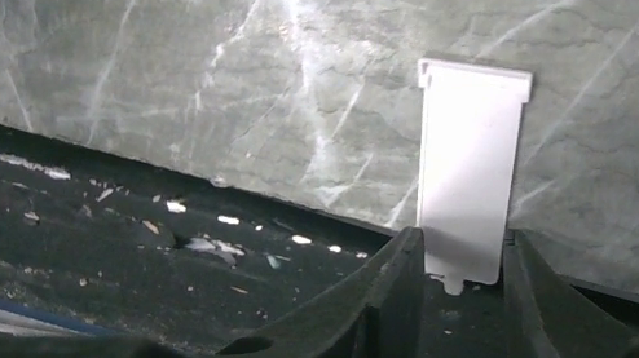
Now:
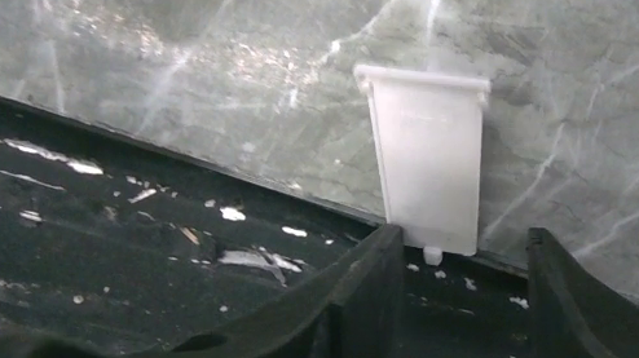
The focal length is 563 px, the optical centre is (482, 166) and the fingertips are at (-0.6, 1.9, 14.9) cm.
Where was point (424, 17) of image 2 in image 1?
[288, 13]
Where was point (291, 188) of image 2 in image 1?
[216, 181]
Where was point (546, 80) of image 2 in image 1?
[415, 61]
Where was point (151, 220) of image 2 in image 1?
[117, 215]
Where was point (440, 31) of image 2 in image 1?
[305, 25]
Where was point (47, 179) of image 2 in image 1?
[33, 185]
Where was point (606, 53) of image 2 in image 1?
[468, 27]
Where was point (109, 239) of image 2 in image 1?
[91, 232]
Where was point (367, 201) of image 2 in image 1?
[282, 189]
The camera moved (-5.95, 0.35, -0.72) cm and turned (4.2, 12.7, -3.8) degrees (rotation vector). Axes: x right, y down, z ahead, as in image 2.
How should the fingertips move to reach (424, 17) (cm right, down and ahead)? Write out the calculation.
Same point in image 1: (288, 13)
Lens distortion: small
Without the rotation = (288, 13) rotated by (-4.2, -12.7, 3.8) degrees = (150, 25)
Parallax in x = 150 - 424 = -274 px
Pixels from centre = 150 - 482 = -332 px
Depth = (focal length × move right - pixels from centre × move ahead) / parallax = (563 × (-5.95) - (-332) × (-0.72)) / (-274) = (-3349.85 - 239.04) / (-274) = -3588.89 / (-274) = 13.1 cm
Right of the camera = (x - centre x) × depth / focal length = (424 - 482) × 13.1 / 563 = -1.3 cm
Down from the camera = (y - centre y) × depth / focal length = (17 - 166) × 13.1 / 563 = -3.5 cm
From the fingertips = (right, down, depth) - fingertips = (-1.3, -3.5, 13.1) - (-0.6, 1.9, 14.9) = (-0.7, -5.4, -1.8) cm
Between the fingers? no
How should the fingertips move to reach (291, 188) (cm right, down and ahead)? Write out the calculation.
Same point in image 1: (216, 181)
Lens distortion: small
Without the rotation = (216, 181) rotated by (-4.2, -12.7, 3.8) degrees = (39, 203)
Parallax in x = 39 - 291 = -252 px
Pixels from centre = 39 - 482 = -443 px
Depth = (focal length × move right - pixels from centre × move ahead) / parallax = (563 × (-5.95) - (-443) × (-0.72)) / (-252) = (-3349.85 - 318.96) / (-252) = -3668.81 / (-252) = 14.6 cm
Right of the camera = (x - centre x) × depth / focal length = (291 - 482) × 14.6 / 563 = -5.0 cm
Down from the camera = (y - centre y) × depth / focal length = (188 - 166) × 14.6 / 563 = 0.6 cm
From the fingertips = (right, down, depth) - fingertips = (-5.0, 0.6, 14.6) - (-0.6, 1.9, 14.9) = (-4.4, -1.3, -0.3) cm
Between the fingers? maybe
